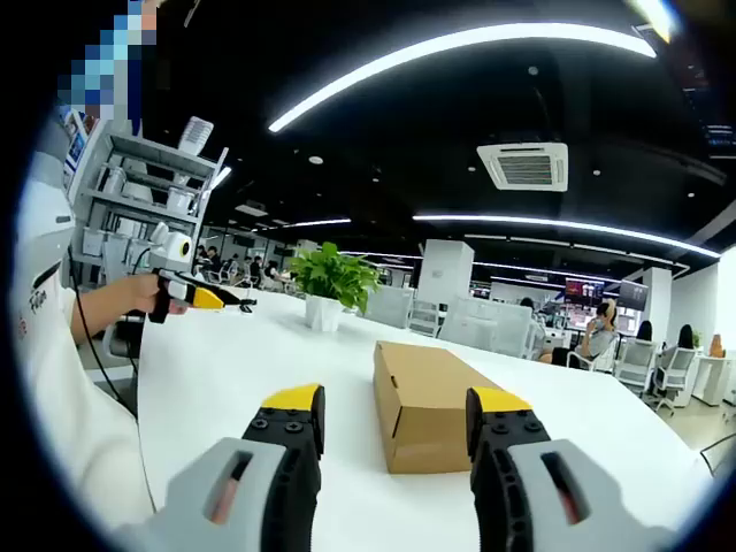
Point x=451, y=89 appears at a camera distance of 5 feet.
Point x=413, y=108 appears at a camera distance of 6 feet.
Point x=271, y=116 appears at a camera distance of 7 feet.
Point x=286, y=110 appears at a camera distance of 7 feet.
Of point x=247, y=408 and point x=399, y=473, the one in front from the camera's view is point x=399, y=473.
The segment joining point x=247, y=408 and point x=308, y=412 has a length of 1 foot.
